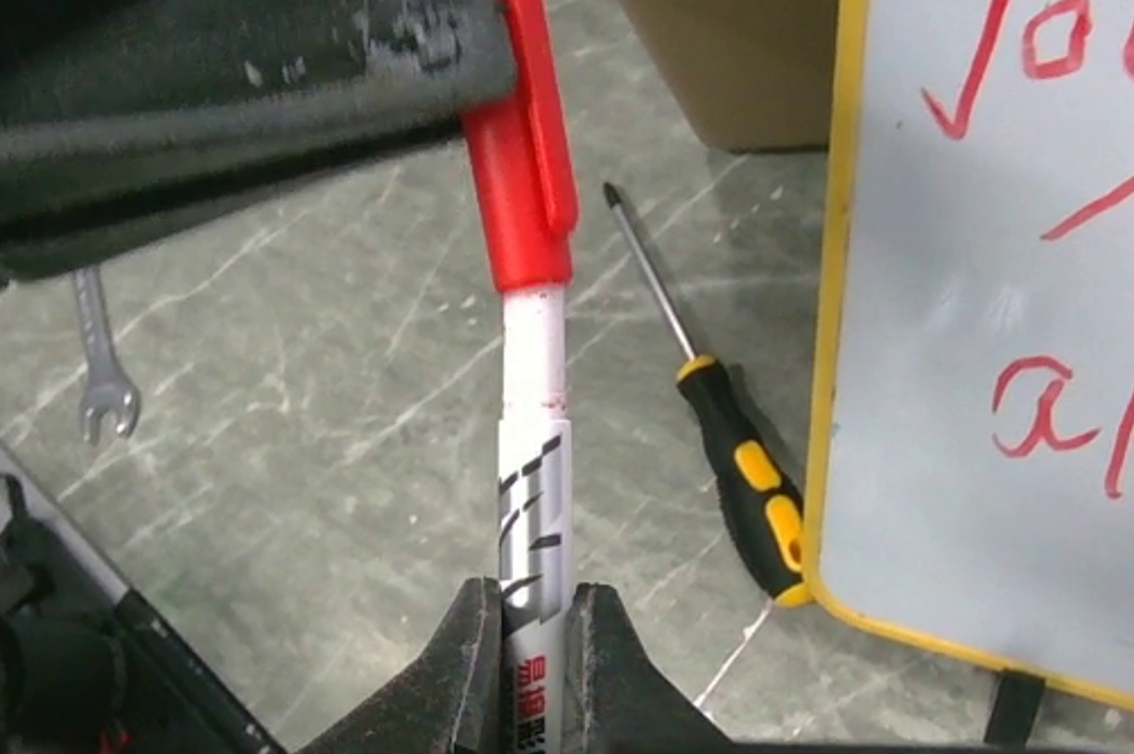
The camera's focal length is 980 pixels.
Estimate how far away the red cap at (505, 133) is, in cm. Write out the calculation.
Physical size ≈ 1.2 cm
Edge pixels: (469, 140), (562, 124)
Apparent size = √((562 − 469)² + (140 − 124)²) = 94 px
Distance = focal length × physical size ÷ apparent size = 980 × 1.2 ÷ 94 = 12.5 cm
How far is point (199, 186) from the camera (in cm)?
13.1
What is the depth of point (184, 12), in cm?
11.1
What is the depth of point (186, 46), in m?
0.11
